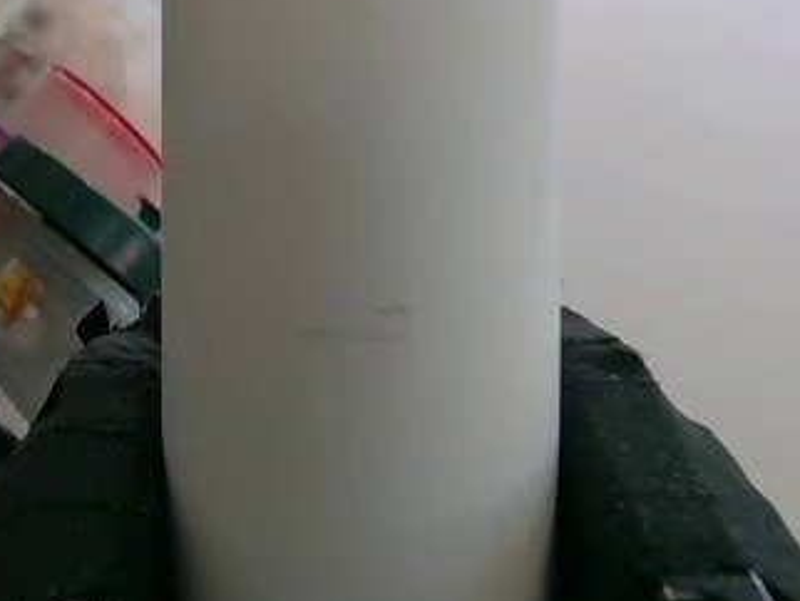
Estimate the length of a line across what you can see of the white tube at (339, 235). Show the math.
True size: about 2.6 cm
Edge pixels: (167, 235), (555, 235)
Size in pixels = 555 - 167 = 388 px
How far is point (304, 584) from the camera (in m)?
0.062
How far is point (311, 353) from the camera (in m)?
0.061
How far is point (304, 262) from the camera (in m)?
0.061
